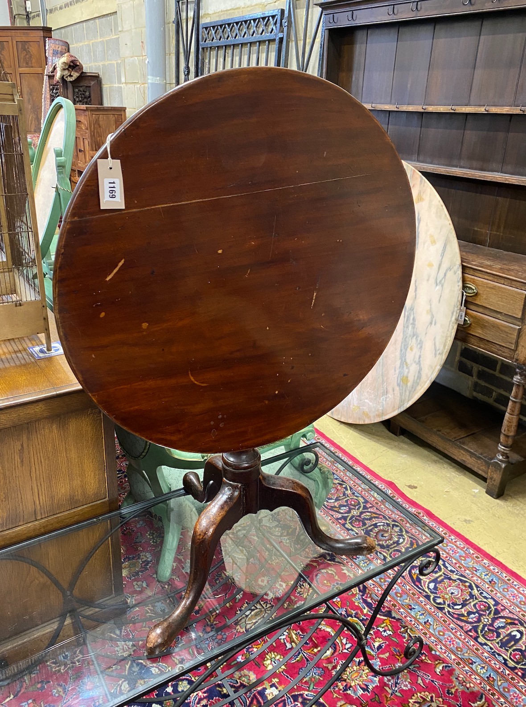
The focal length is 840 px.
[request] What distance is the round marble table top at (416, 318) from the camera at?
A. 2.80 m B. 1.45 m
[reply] A
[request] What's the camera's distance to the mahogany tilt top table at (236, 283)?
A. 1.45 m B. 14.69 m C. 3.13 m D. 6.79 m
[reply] A
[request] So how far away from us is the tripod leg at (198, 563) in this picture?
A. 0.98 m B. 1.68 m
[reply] B
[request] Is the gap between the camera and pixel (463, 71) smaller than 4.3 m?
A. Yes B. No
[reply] A
